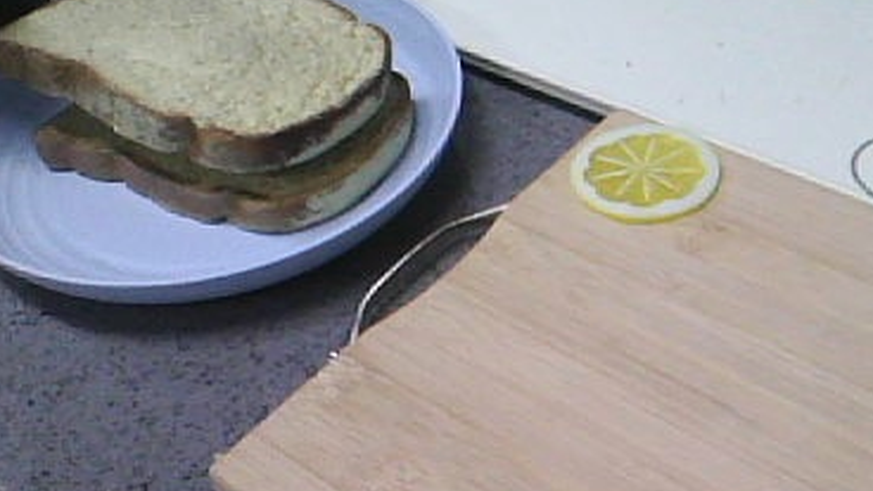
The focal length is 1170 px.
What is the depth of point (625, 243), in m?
0.44
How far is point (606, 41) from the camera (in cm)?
55.7
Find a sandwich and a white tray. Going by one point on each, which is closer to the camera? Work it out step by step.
Sandwich: at (228, 93), depth ≈ 45.1 cm
White tray: at (776, 29), depth ≈ 55.2 cm
Depths: 45.1 < 55.2
Answer: sandwich
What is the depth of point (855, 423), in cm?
37.5
